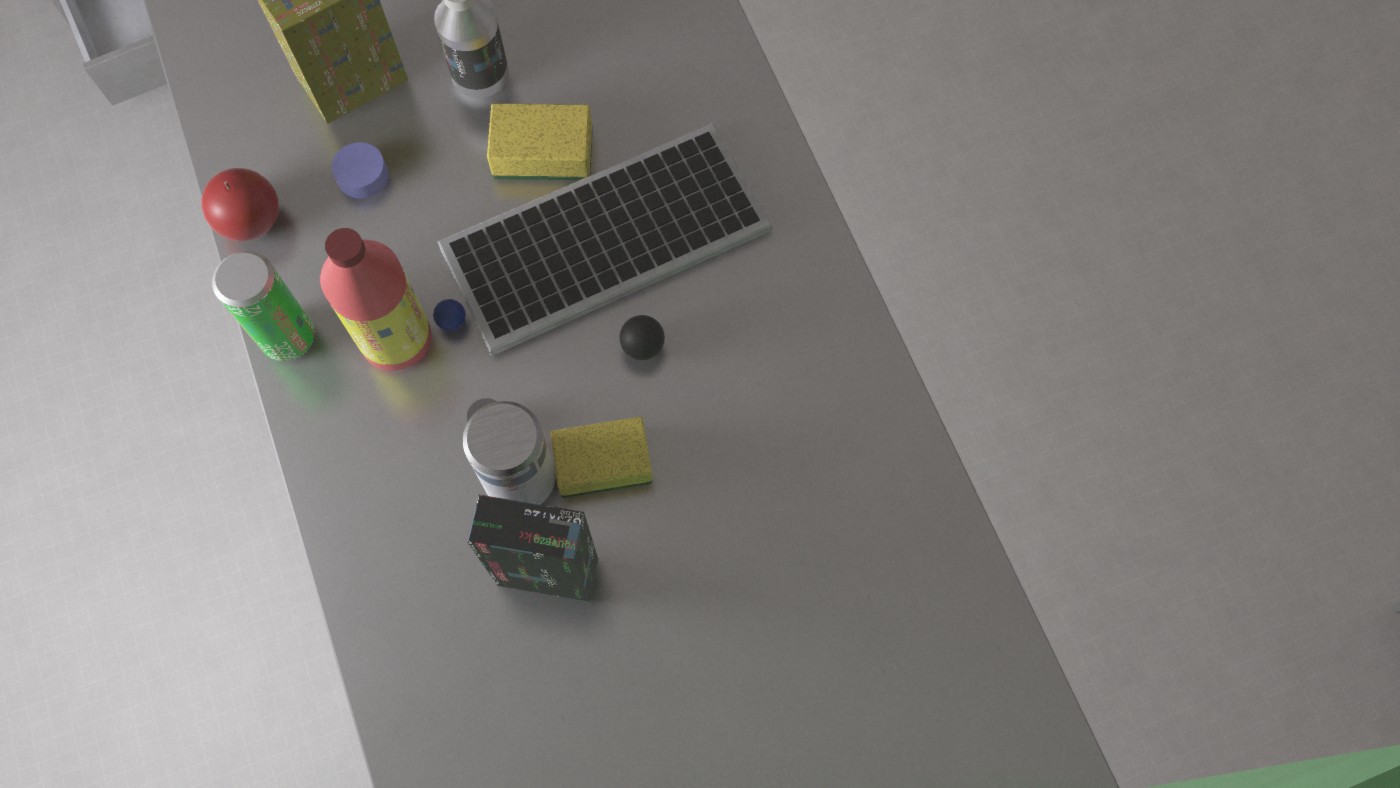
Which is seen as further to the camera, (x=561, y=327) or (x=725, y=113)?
(x=725, y=113)

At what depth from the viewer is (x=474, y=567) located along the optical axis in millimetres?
1146

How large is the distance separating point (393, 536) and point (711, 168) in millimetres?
471

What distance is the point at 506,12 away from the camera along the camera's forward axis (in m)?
1.351

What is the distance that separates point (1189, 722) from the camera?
6.229 ft

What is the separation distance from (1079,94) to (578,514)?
1621mm

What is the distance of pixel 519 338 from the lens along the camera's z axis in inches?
47.61

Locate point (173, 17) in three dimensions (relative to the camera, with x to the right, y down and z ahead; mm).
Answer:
(-555, -397, 1347)

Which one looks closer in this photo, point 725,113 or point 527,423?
point 527,423

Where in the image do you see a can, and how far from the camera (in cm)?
(263, 305), 110.2 cm

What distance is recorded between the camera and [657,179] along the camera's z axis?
4.147 feet

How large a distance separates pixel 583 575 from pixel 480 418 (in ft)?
0.513

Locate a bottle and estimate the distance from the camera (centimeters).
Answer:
(374, 300), 108.0 centimeters

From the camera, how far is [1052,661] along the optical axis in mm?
1120

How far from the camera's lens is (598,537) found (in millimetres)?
1156

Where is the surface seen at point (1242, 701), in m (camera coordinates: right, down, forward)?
(0.811, 0.460, 1.910)

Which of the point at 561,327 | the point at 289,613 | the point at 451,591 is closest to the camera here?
the point at 451,591

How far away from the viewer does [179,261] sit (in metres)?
2.149

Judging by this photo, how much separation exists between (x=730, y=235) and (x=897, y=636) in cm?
41.4
